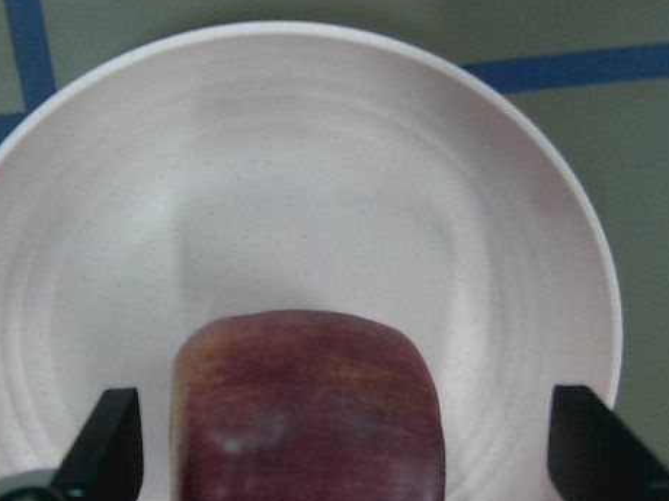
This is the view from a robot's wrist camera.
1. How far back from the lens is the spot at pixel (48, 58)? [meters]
0.185 meters
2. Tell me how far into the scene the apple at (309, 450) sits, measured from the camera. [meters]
0.145 meters
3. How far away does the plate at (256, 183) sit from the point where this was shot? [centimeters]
19.8 centimeters
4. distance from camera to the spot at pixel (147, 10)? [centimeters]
18.4 centimeters
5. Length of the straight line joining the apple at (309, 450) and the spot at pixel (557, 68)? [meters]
0.130 meters
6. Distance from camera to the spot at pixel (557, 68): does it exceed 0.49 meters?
No
